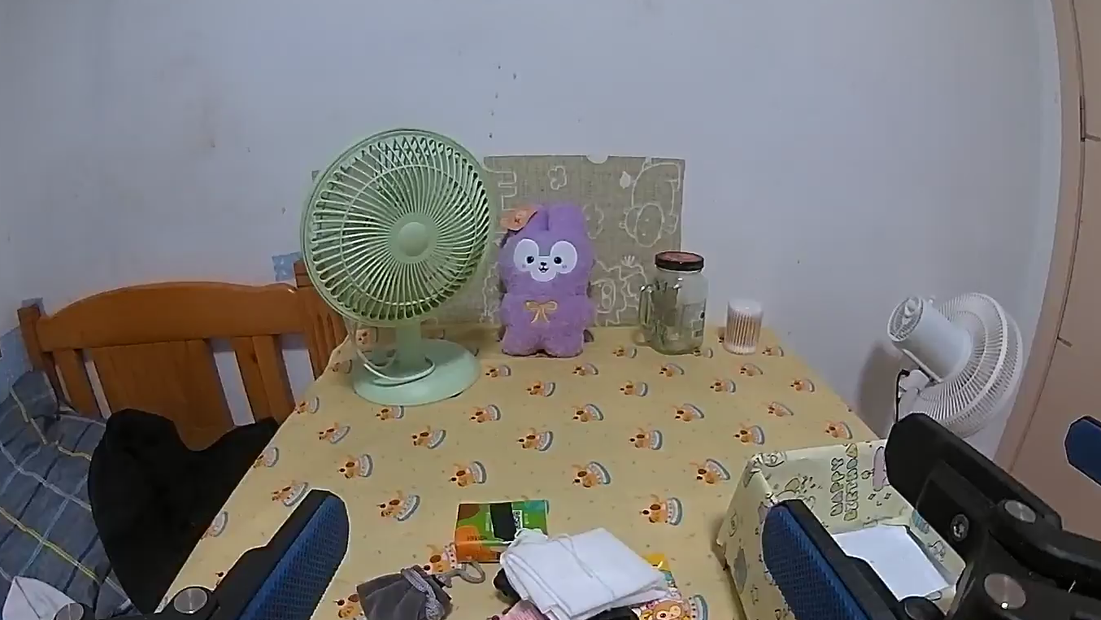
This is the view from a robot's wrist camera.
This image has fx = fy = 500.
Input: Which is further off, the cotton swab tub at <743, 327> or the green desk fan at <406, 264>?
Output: The cotton swab tub is further away.
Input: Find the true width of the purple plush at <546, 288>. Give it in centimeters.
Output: Around 12.6 centimeters, I'd say.
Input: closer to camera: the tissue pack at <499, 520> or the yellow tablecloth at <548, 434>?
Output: The tissue pack, it seems.
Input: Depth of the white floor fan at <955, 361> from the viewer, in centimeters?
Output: Looks like 68.4 centimeters.
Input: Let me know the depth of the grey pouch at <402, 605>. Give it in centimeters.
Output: The camera is 28.8 centimeters from the grey pouch at <402, 605>.
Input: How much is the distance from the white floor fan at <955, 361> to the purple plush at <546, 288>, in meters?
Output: About 0.734 meters, straight-line.
